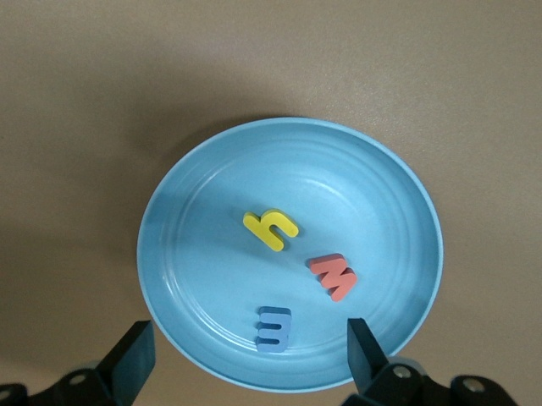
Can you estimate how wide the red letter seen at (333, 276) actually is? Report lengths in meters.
0.023 meters
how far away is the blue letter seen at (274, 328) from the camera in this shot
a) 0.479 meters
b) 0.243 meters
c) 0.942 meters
b
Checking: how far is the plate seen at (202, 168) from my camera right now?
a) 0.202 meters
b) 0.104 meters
a
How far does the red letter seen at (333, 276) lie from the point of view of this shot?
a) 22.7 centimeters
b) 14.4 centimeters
a
